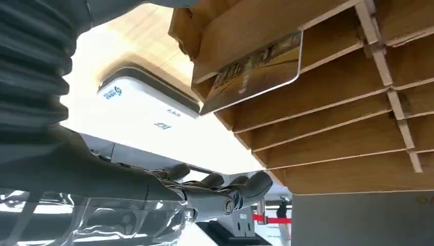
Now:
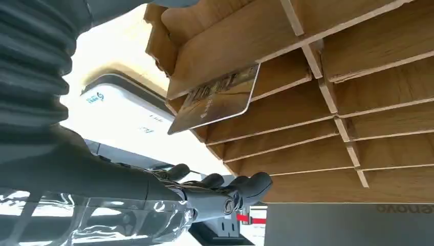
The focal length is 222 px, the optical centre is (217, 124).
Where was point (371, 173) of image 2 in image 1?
[427, 155]
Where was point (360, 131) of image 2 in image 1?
[416, 106]
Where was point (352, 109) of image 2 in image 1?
[410, 79]
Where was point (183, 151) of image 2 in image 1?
[201, 148]
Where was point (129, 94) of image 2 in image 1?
[146, 87]
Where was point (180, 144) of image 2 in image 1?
[199, 140]
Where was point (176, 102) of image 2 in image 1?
[202, 86]
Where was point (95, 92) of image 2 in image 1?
[113, 86]
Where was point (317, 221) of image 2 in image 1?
[349, 215]
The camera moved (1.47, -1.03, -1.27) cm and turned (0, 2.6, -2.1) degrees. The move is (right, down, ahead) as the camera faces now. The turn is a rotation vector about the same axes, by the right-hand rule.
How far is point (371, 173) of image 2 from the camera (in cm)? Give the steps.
In image 1: (427, 155)
Lens distortion: small
Without the rotation = (427, 155) rotated by (0, -2.6, 2.1) degrees = (407, 161)
Disparity in x = 407 - 371 = 36 px
Pixels from centre = 407 - 217 = 190 px
Depth = (focal length * move right - pixels from centre * move ahead) / disparity = (222 * 1.47 - 190 * (-1.27)) / 36 = (326.34 - (-241.3)) / 36 = 567.64 / 36 = 15.8 cm
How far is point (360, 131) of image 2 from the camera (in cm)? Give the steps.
In image 1: (416, 106)
Lens distortion: small
Without the rotation = (416, 106) rotated by (0, -2.6, 2.1) degrees = (399, 114)
Disparity in x = 399 - 360 = 39 px
Pixels from centre = 399 - 217 = 182 px
Depth = (focal length * move right - pixels from centre * move ahead) / disparity = (222 * 1.47 - 182 * (-1.27)) / 39 = (326.34 - (-231.14)) / 39 = 557.48 / 39 = 14.3 cm
